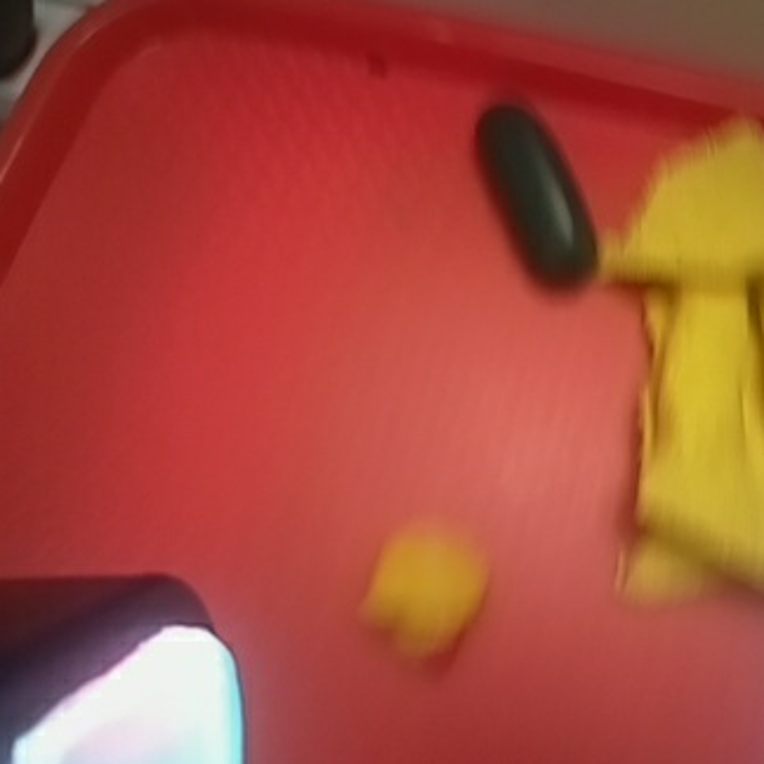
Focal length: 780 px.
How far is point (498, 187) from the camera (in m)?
0.270
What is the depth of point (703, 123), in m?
0.285
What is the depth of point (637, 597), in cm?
23.3
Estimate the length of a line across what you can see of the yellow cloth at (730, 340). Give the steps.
True size ≈ 15.4 cm
Opposite edges: (718, 131), (745, 581)
Size in the image = √((745 - 718)² + (581 - 131)²) = 451 px
